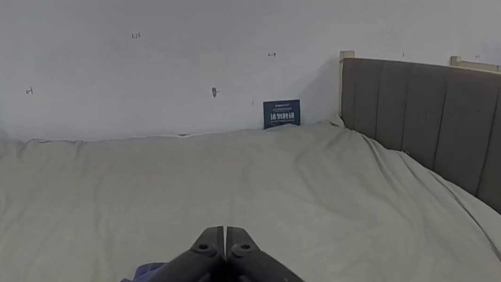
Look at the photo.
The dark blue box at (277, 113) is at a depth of 1224 millimetres.
